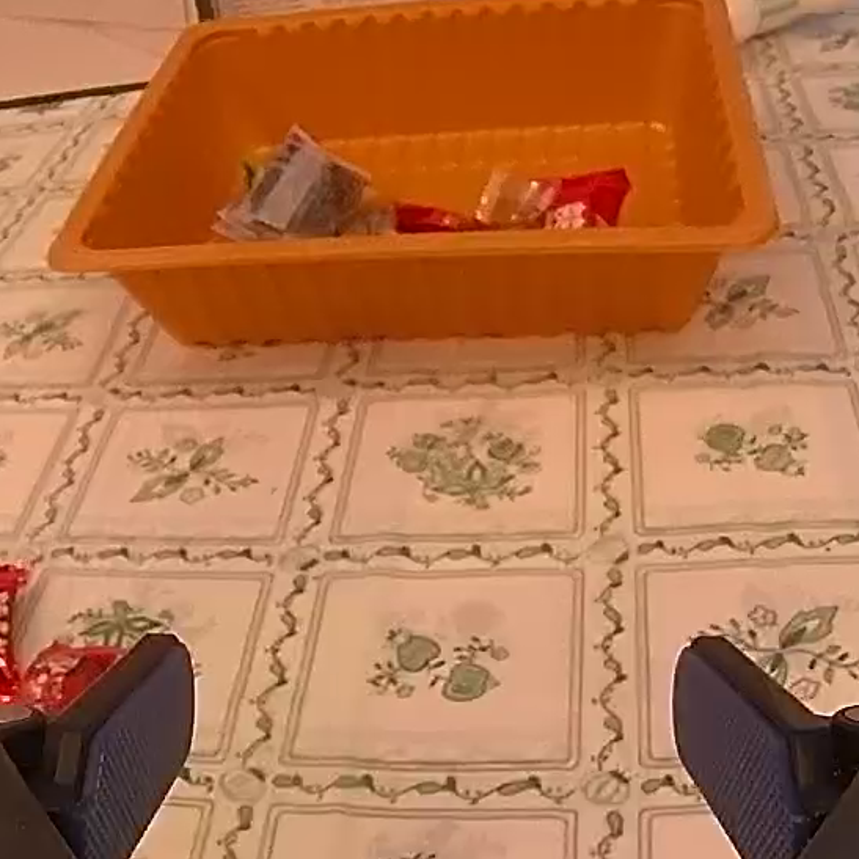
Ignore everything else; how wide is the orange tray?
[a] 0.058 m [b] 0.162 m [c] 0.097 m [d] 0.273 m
d
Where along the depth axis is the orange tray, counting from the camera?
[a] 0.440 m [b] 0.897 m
a
